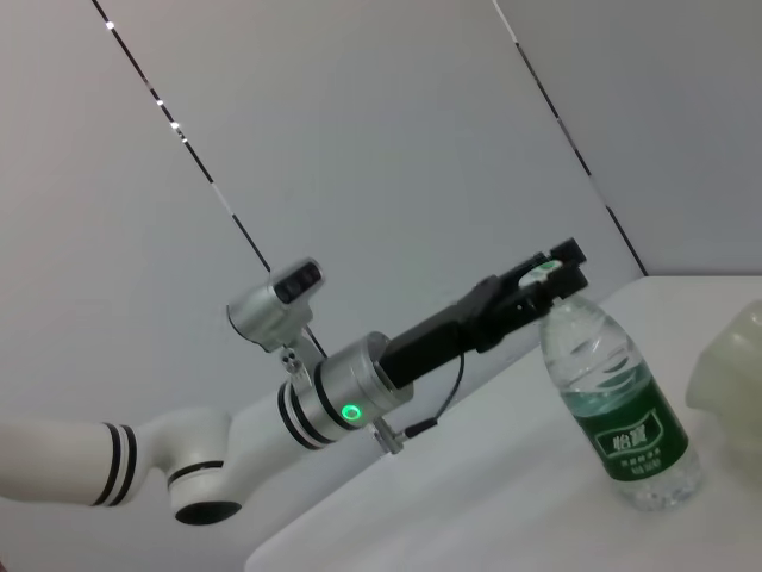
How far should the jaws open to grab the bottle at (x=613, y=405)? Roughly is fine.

Close to 6 centimeters.

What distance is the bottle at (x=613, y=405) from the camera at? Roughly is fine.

Maybe 47 centimeters.

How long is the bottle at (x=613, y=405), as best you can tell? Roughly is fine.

I'd put the bottle at (x=613, y=405) at 15 centimeters.

